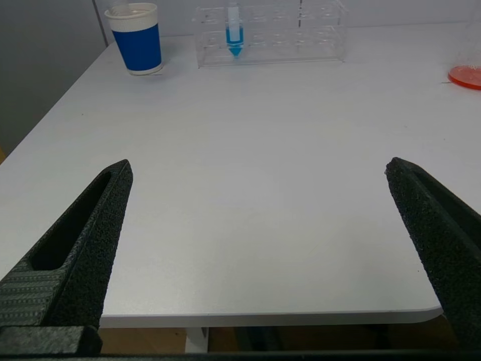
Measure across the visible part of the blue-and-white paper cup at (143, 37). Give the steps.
Real span ≈ 6.5 cm
Endpoints: (118, 45), (158, 33)
Span in pixels = sqrt((158 - 118)^2 + (45 - 33)^2) = 42 px
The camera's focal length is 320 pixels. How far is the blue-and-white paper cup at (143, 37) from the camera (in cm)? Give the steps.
Distance from the camera = focal length * real span / span in pixels = 320 * 6.5 / 42 = 49.5 cm
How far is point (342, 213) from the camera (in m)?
0.278
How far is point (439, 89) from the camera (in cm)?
43.4
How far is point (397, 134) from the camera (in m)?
0.361
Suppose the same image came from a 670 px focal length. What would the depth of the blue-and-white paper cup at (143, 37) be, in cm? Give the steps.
Distance from the camera = focal length * real span / span in pixels = 670 * 6.5 / 42 = 103.7 cm
